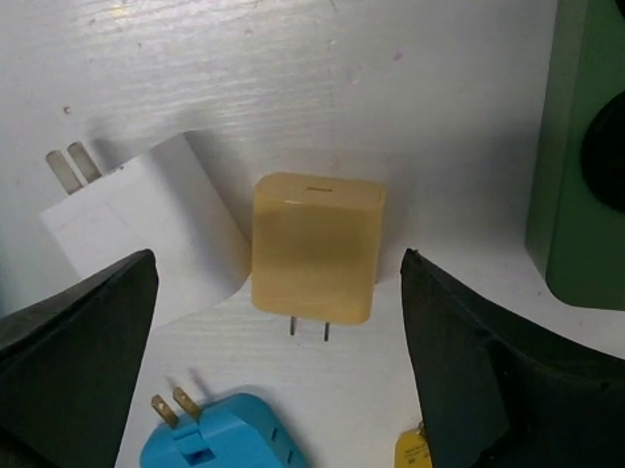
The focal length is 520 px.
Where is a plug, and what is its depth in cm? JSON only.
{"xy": [224, 463], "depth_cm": 21.9}
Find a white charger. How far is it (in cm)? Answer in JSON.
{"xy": [158, 204], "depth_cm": 16.7}
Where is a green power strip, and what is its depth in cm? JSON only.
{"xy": [620, 208], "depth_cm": 13.9}
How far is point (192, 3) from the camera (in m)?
0.174
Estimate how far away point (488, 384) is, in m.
0.084
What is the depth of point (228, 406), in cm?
21.8
